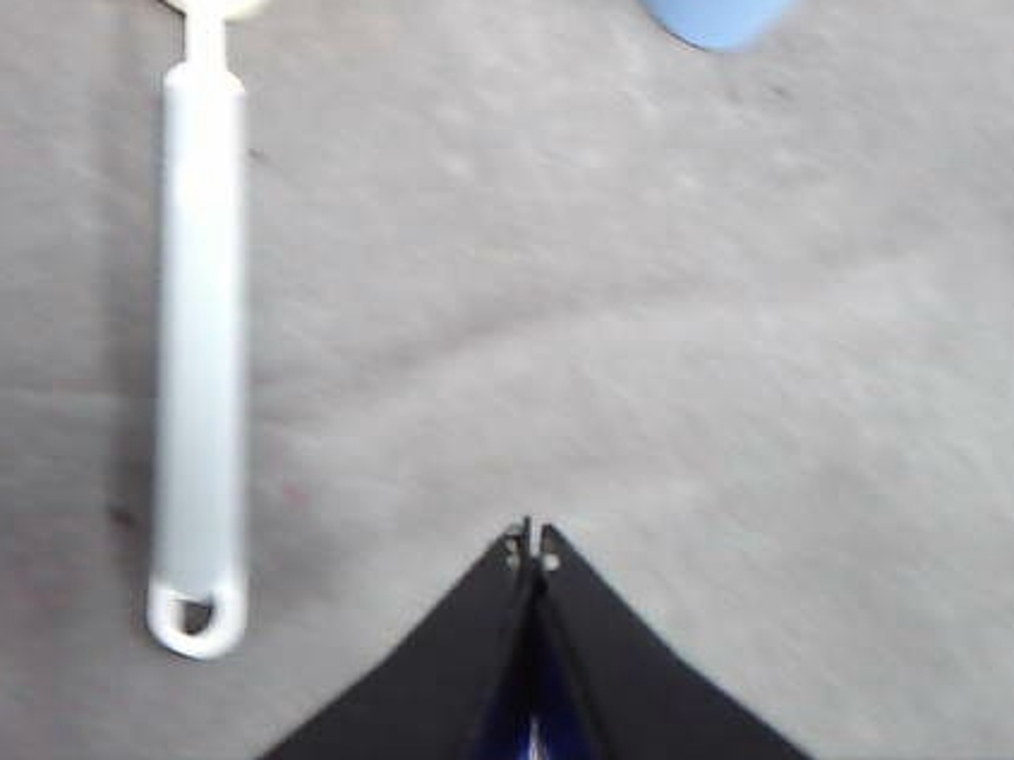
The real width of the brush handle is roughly 2.1 centimetres.
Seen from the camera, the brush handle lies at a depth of 28.8 centimetres.
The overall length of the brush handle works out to 16.7 centimetres.
